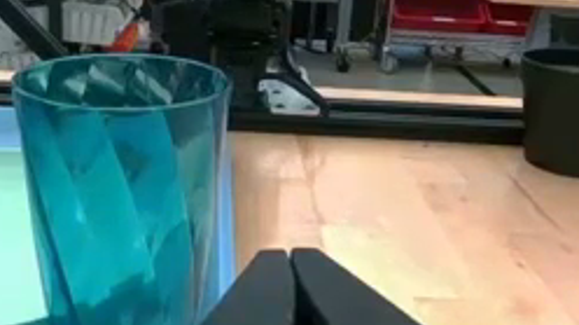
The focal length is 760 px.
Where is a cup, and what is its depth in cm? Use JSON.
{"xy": [122, 113], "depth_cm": 26.9}
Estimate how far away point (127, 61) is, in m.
0.34
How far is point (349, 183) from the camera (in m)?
0.62
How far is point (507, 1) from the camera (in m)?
2.42
